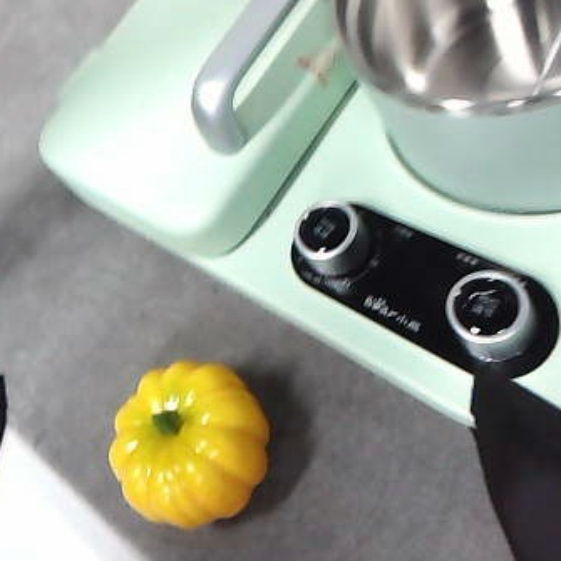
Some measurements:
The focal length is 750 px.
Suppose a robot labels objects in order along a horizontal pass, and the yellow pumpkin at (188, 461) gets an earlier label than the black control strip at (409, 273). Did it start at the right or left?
left
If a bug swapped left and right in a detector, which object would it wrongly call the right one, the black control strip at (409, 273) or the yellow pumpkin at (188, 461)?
the yellow pumpkin
